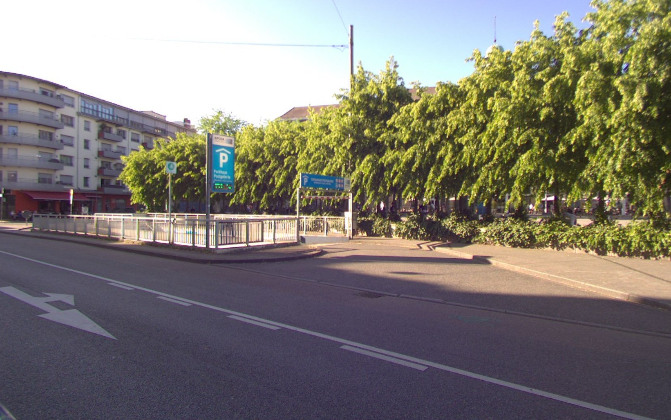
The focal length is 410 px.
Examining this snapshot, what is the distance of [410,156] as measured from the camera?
56.5ft

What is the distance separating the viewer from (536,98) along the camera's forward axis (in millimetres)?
13457

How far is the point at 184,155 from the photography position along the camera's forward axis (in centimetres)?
3258

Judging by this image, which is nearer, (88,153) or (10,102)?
(10,102)

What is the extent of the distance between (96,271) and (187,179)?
23849 mm

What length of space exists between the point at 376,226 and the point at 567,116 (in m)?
9.78

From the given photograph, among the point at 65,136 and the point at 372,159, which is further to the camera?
the point at 65,136

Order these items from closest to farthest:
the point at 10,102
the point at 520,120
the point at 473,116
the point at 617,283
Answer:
the point at 617,283
the point at 520,120
the point at 473,116
the point at 10,102

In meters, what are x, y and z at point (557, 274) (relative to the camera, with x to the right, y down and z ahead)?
(5.01, 1.40, 9.59)

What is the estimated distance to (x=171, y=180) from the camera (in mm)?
32720

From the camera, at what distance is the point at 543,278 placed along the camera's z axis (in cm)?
956

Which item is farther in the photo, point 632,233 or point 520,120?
point 520,120

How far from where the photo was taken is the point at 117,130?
6616 centimetres

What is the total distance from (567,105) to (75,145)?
6419cm

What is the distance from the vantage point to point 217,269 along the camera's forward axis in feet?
35.5

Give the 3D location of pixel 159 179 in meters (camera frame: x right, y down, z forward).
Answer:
(-14.59, -2.47, 33.06)

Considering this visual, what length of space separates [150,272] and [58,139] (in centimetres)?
5789

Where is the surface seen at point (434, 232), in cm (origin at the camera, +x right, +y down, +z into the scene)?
(416, 92, 1751)

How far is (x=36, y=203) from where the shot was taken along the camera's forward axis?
5235 cm

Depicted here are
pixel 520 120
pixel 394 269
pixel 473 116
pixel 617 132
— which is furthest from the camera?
pixel 473 116

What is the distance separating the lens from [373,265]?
11.5 metres

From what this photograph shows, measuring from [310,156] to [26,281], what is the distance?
54.9ft

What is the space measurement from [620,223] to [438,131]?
671 cm
